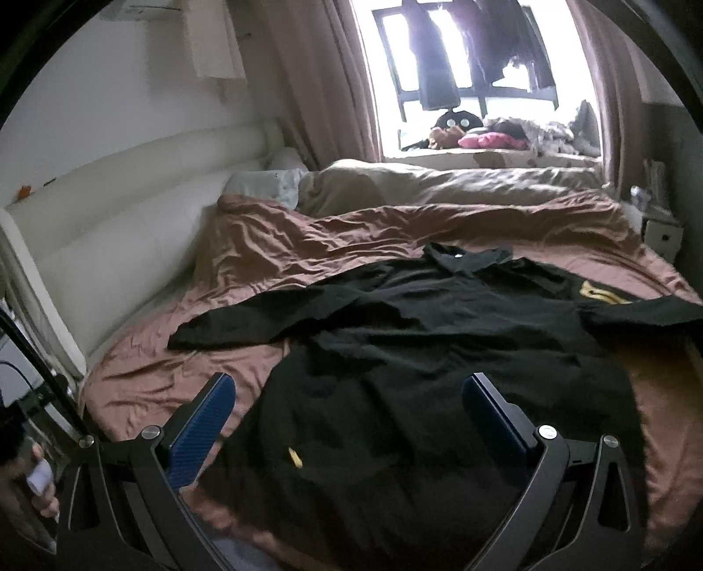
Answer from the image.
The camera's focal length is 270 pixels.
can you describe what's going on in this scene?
a big black long-sleeved garment is spread out on a bed with a rumpled pinkish-brown sheet, with gripper jaws in the foreground. there's a pale padded headboard on the left, and a bright window at the back with dark clothes hanging in front of it and soft things piled on the sill.
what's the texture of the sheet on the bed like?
wrinkled and rumpled
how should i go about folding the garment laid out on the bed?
smooth it flat, then fold the sleeves in
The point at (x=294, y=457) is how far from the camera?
I'd estimate 11 in.
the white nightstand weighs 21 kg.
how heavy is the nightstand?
the nightstand weighs 21 kg.
